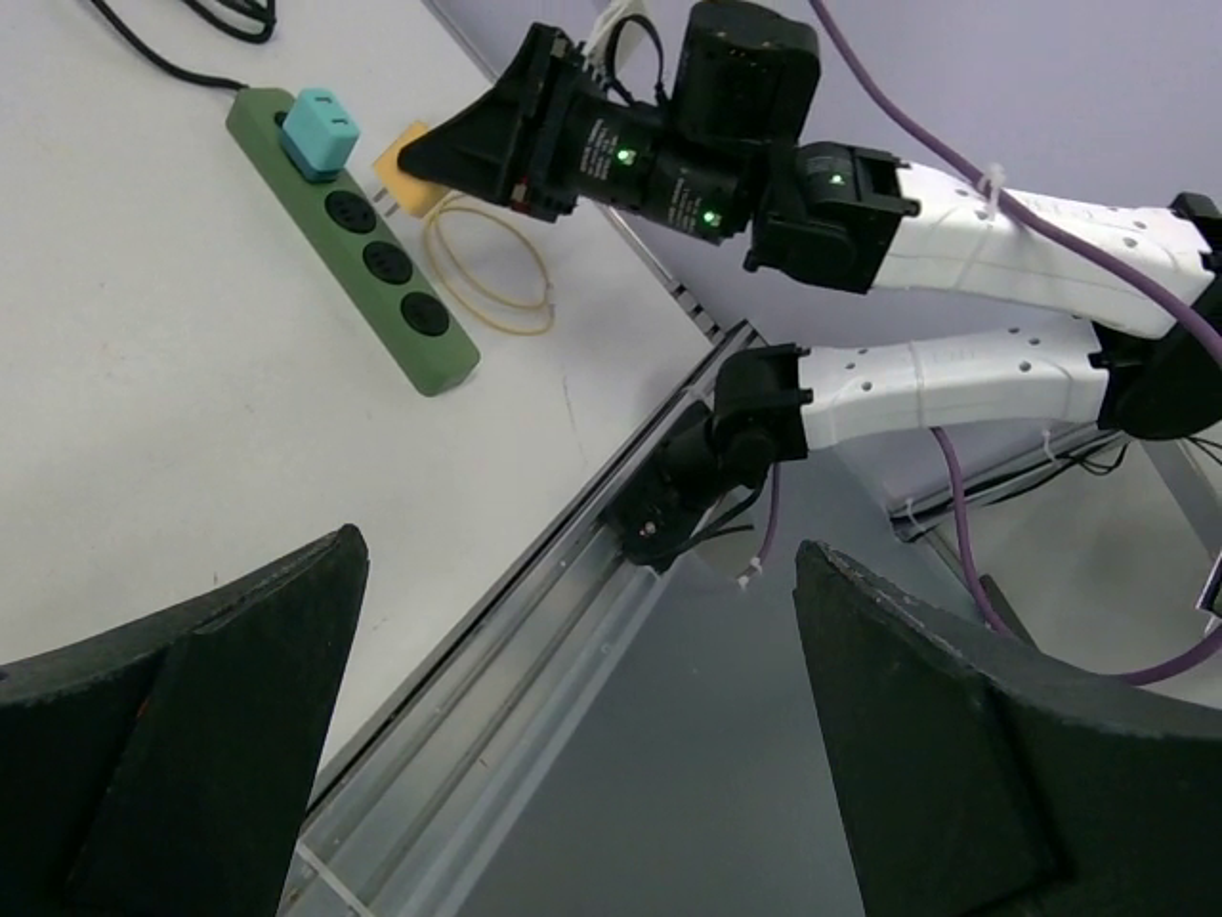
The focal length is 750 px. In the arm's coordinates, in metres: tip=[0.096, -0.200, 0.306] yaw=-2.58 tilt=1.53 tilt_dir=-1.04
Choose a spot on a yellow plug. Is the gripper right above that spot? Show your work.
Yellow plug: at (417, 195)
Going straight down, the gripper lands at: (199, 803)
Gap right in the image: about -0.006 m, after correcting for the viewing angle (in raw pixels, the point is right of the landing spot)
Gap up in the image: about 0.334 m
Image right, in the arm's axes = (cos(yaw), sin(yaw)) = (cos(-2.58), sin(-2.58)) = (-0.846, -0.533)
Image up, in the arm's axes = (-sin(yaw), cos(yaw)) = (0.533, -0.846)
Move = gap right * image right + gap up * image up = -0.006 * (-0.846, -0.533) + 0.334 * (0.533, -0.846) = (0.183, -0.279) m
New position = tip + move = (0.096, -0.200) + (0.183, -0.279) = (0.279, -0.479) m
Length of the move = sqrt(0.183^2 + (-0.279)^2) = 0.334 m
Lined up (within 0.02 m)? 0.334 >= 0.02, so no
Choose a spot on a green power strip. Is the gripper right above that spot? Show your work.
Green power strip: at (337, 218)
Going straight down, the gripper lands at: (199, 803)
Gap right in the image: about -0.036 m, after correcting for the viewing angle (in raw pixels, the point is right of the landing spot)
Gap up in the image: about 0.365 m
Image right, in the arm's axes = (cos(yaw), sin(yaw)) = (cos(-2.58), sin(-2.58)) = (-0.846, -0.533)
Image up, in the arm's axes = (-sin(yaw), cos(yaw)) = (0.533, -0.846)
Move = gap right * image right + gap up * image up = -0.036 * (-0.846, -0.533) + 0.365 * (0.533, -0.846) = (0.225, -0.290) m
New position = tip + move = (0.096, -0.200) + (0.225, -0.290) = (0.321, -0.490) m
Length of the move = sqrt(0.225^2 + (-0.290)^2) = 0.367 m
Lined up (within 0.02 m)? 0.367 >= 0.02, so no
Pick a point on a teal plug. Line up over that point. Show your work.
Teal plug: at (319, 132)
Going straight down, the gripper lands at: (199, 803)
Gap right in the image: about -0.069 m, after correcting for the viewing angle (in raw pixels, the point is right of the landing spot)
Gap up in the image: about 0.386 m
Image right, in the arm's axes = (cos(yaw), sin(yaw)) = (cos(-2.58), sin(-2.58)) = (-0.846, -0.533)
Image up, in the arm's axes = (-sin(yaw), cos(yaw)) = (0.533, -0.846)
Move = gap right * image right + gap up * image up = -0.069 * (-0.846, -0.533) + 0.386 * (0.533, -0.846) = (0.264, -0.290) m
New position = tip + move = (0.096, -0.200) + (0.264, -0.290) = (0.360, -0.490) m
Length of the move = sqrt(0.264^2 + (-0.290)^2) = 0.392 m
Lined up to begin with (within 0.02 m)? 0.392 >= 0.02, so no
